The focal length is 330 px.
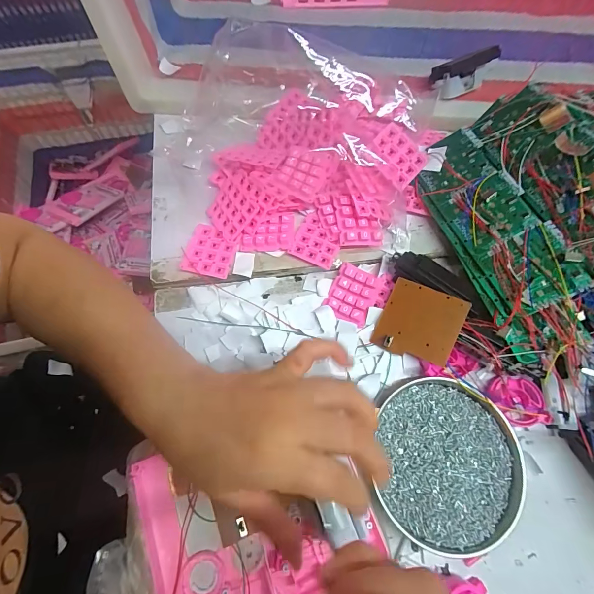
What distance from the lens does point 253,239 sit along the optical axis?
368 mm

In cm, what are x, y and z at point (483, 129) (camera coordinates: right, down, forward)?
(21.3, -19.1, 37.9)

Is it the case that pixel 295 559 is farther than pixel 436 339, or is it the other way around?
pixel 436 339

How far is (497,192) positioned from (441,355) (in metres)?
0.183

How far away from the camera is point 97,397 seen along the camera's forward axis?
1.259 ft

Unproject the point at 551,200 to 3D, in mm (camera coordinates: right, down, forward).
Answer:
(250, -95, 327)

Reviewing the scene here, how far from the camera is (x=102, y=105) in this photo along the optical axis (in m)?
1.024

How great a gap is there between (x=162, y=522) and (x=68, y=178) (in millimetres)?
1179

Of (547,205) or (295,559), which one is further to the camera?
(547,205)

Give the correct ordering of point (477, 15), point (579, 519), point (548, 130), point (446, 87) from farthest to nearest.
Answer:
point (477, 15) > point (446, 87) > point (548, 130) > point (579, 519)

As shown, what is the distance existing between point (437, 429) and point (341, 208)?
244mm

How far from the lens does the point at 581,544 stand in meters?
0.294

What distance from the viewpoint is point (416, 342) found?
331 mm

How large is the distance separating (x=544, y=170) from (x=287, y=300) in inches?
11.44

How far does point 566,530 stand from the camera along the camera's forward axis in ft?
0.979

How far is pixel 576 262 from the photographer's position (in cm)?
30.3

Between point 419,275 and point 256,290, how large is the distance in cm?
17.4

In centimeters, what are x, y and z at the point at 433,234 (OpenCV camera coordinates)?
(16.0, -7.3, 39.1)

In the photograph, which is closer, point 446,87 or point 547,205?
point 547,205

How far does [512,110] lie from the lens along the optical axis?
0.359m

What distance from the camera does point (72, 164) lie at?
114.8cm

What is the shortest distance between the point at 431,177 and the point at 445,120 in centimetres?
10.6

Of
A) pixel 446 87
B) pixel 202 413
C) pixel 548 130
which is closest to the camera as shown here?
pixel 202 413
